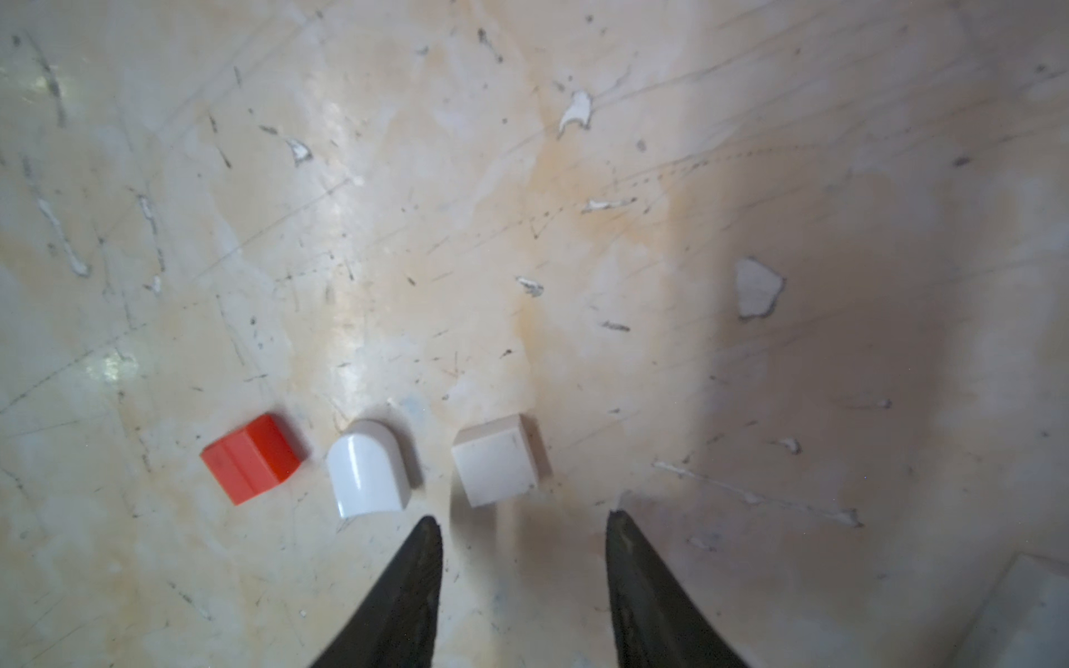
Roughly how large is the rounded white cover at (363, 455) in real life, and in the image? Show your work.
Real size ≈ 2.2 cm
Edge pixels: (355, 422), (377, 512)
Size in pixels = sqrt((377 - 355)^2 + (512 - 422)^2) = 93 px
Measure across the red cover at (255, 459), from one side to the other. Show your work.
Real size ≈ 1.6 cm
Edge pixels: (237, 429), (272, 488)
Size in pixels = sqrt((272 - 237)^2 + (488 - 429)^2) = 69 px
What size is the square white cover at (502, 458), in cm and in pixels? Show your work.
Real size ≈ 1.9 cm
Edge pixels: (458, 472), (530, 450)
Size in pixels = sqrt((530 - 458)^2 + (472 - 450)^2) = 75 px
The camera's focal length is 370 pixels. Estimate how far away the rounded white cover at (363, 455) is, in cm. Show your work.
Depth = focal length * real size / size in pixels = 370 * 2.2 / 93 = 8.8 cm
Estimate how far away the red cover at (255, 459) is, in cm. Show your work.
Depth = focal length * real size / size in pixels = 370 * 1.6 / 69 = 8.6 cm
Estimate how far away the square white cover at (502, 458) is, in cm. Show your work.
Depth = focal length * real size / size in pixels = 370 * 1.9 / 75 = 9.4 cm
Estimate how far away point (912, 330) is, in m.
0.09
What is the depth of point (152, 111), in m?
0.08
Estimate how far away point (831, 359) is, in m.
0.09
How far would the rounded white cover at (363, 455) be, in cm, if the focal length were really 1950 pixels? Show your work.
Depth = focal length * real size / size in pixels = 1950 * 2.2 / 93 = 46.1 cm
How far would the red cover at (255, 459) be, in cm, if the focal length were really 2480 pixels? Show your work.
Depth = focal length * real size / size in pixels = 2480 * 1.6 / 69 = 57.5 cm
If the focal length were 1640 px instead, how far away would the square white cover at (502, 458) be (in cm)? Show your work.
Depth = focal length * real size / size in pixels = 1640 * 1.9 / 75 = 41.5 cm
